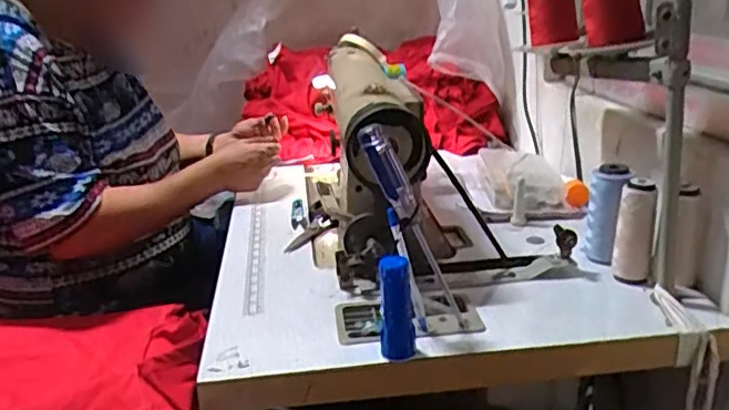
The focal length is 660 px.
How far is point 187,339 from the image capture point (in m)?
0.802

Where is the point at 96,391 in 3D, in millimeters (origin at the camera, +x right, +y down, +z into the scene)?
(-296, 207, 727)

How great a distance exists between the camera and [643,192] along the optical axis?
717mm

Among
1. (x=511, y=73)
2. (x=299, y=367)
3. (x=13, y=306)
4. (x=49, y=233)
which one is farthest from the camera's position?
(x=511, y=73)

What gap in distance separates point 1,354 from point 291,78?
79.6cm

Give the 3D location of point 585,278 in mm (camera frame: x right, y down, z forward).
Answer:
(259, 86, 769)

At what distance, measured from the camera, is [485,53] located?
127.1cm

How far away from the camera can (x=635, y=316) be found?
0.734 metres

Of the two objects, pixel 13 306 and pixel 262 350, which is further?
pixel 13 306

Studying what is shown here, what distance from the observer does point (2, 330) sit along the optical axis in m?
0.854

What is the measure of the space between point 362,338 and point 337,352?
0.031 meters

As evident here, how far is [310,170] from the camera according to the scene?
119.6 cm

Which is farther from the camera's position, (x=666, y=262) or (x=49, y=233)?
(x=49, y=233)

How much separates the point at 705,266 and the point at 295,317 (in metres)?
0.447

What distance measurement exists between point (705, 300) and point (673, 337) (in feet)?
0.253

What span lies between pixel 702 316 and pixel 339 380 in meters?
0.374

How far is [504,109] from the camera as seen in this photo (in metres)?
1.310

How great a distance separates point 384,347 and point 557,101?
2.180 feet

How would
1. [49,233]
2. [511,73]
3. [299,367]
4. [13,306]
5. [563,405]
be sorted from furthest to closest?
1. [511,73]
2. [13,306]
3. [49,233]
4. [563,405]
5. [299,367]

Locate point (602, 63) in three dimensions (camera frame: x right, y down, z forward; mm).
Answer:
(261, -155, 721)

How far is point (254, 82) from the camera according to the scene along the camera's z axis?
150.9cm

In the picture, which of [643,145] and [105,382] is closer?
[105,382]

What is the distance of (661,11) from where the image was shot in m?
0.626
